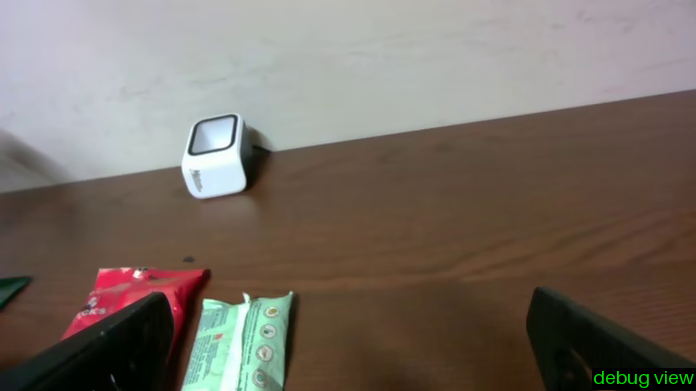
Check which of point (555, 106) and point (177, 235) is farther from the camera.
Point (555, 106).

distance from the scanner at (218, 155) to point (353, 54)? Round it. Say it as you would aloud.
Twenty-six centimetres.

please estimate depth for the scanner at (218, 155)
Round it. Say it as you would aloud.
Fifty centimetres.

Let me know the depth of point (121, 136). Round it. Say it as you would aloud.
Sixty-three centimetres.

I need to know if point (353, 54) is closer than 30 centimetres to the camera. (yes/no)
No.

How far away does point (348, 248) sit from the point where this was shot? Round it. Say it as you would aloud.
Thirty-seven centimetres.

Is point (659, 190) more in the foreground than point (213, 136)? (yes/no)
Yes.

